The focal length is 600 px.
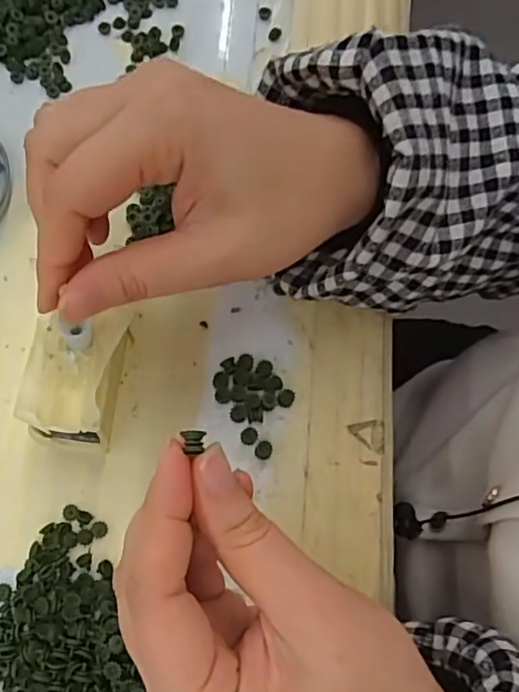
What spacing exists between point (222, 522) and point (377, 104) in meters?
0.146

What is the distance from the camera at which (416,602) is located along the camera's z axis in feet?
1.072

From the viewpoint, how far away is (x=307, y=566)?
0.557 ft

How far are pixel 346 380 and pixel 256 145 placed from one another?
0.401 ft

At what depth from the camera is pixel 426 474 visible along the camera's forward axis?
34.6 cm

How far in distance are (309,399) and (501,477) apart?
0.086 meters

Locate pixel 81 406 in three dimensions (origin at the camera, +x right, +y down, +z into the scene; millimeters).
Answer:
(-73, 26, 233)

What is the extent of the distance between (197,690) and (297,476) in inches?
5.26

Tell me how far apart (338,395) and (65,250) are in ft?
0.470

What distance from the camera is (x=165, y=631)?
146 mm

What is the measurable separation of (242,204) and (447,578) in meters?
0.228

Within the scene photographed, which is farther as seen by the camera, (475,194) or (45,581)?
(475,194)

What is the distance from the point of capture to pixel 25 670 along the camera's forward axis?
21.0 centimetres

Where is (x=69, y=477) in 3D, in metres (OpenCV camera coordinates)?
(-0.085, 0.060, 0.252)

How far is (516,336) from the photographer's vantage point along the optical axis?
1.238 feet

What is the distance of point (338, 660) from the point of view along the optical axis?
15.6 cm

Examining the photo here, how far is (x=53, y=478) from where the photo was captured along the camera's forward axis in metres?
0.250

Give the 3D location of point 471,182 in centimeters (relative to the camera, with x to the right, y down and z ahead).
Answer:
(7.8, -5.9, 26.2)

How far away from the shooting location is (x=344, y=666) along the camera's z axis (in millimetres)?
156
